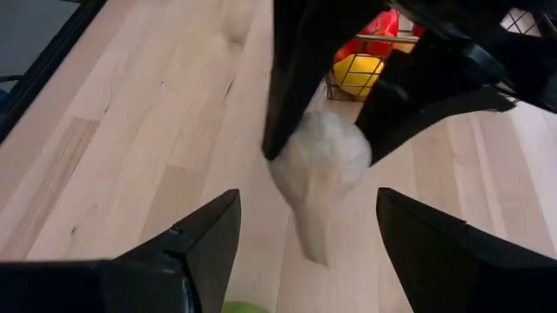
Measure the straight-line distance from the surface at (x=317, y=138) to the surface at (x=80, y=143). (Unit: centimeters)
31.9 centimeters
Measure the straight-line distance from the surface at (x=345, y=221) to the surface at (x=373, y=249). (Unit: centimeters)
3.9 centimeters
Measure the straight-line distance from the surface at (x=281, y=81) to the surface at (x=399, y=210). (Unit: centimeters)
6.5 centimeters
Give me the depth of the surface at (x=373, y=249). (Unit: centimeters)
28.9 centimeters
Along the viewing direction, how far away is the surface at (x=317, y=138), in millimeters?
124 millimeters
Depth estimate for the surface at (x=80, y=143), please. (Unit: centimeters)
32.6 centimeters
